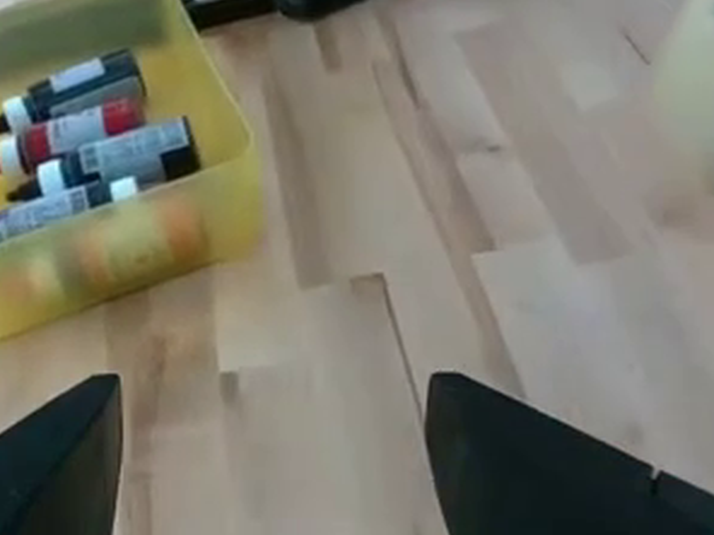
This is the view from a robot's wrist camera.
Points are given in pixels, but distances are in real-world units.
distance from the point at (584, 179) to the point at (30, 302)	29 cm
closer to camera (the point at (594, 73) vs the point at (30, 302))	the point at (30, 302)
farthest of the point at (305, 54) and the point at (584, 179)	the point at (305, 54)
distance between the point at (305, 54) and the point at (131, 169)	17 cm
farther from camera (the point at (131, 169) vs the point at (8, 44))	the point at (8, 44)
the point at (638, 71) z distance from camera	49 cm
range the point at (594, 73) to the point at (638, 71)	2 cm
